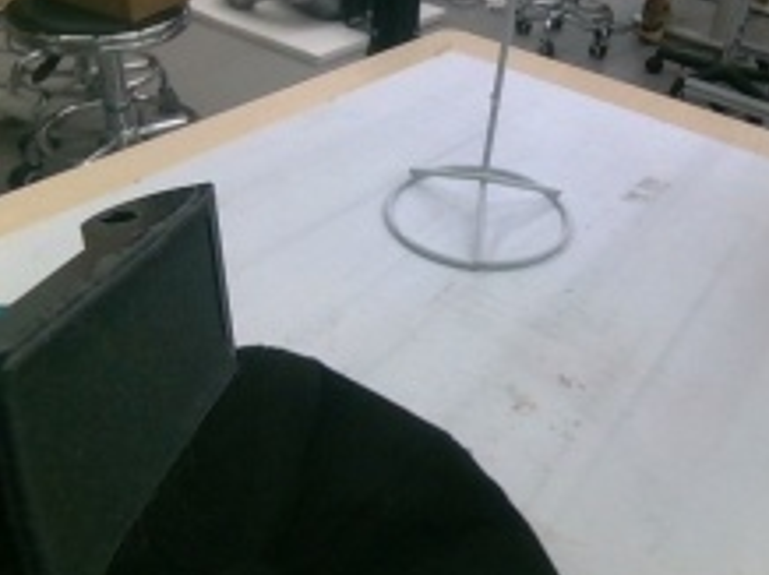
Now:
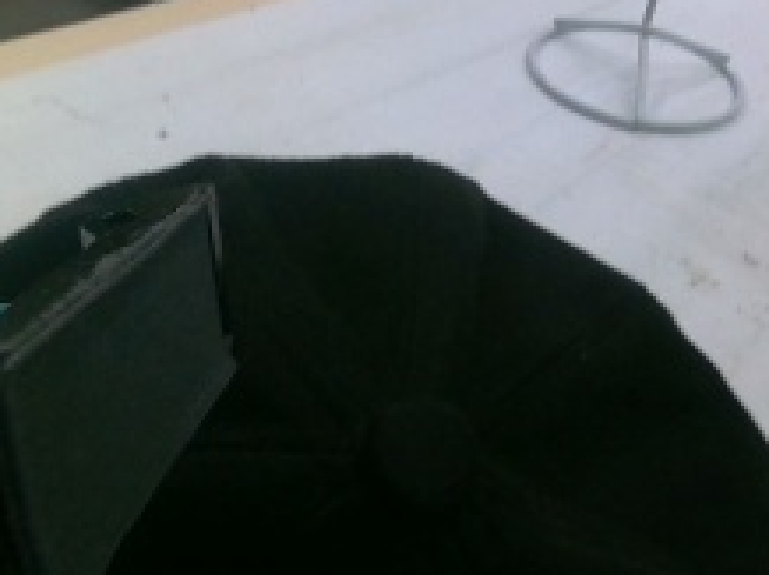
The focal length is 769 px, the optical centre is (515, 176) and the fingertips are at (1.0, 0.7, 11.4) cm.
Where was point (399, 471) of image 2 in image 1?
out of view
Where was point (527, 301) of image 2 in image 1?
[346, 465]
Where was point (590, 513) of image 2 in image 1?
out of view
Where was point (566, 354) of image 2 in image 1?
[375, 501]
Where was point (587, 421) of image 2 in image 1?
[389, 556]
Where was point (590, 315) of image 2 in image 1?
[396, 468]
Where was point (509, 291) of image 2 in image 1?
[332, 459]
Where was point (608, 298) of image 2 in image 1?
[413, 450]
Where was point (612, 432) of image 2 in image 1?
[409, 561]
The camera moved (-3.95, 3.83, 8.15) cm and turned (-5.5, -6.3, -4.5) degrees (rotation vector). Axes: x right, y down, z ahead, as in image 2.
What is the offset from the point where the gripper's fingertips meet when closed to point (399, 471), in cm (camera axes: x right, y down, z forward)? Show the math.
Same point in image 1: out of view, so can't triangulate
Estimated depth: about 13.4 cm
Right of the camera = (x - centre x) * depth / focal length = (399 - 515) * 13.4 / 769 = -2.0 cm
Down from the camera = (y - centre y) * depth / focal length = (471 - 176) * 13.4 / 769 = 5.1 cm
From the fingertips = (right, down, depth) - fingertips = (-2.0, 5.1, 13.4) - (1.0, 0.7, 11.4) = (-3.0, 4.4, 2.0) cm
Is that point where the fingertips would close? no
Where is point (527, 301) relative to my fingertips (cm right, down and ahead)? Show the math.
Same point in image 1: (346, 465)
Lens distortion: small
With the camera's turn undone = (346, 465) rotated by (5.5, 6.3, 4.5) degrees = (418, 369)
Disparity in x = 418 - 527 = -109 px
Pixels from centre = 418 - 515 = -97 px
Depth = (focal length * move right - pixels from centre * move ahead) / disparity = (769 * (-3.95) - (-97) * 8.15) / (-109) = (-3037.55 - (-790.55)) / (-109) = -2247 / (-109) = 20.6 cm
Right of the camera = (x - centre x) * depth / focal length = (527 - 515) * 20.6 / 769 = 0.3 cm
Down from the camera = (y - centre y) * depth / focal length = (301 - 176) * 20.6 / 769 = 3.3 cm
From the fingertips = (right, down, depth) - fingertips = (0.3, 3.3, 20.6) - (1.0, 0.7, 11.4) = (-0.7, 2.6, 9.2) cm
Is that point where the fingertips would close? no
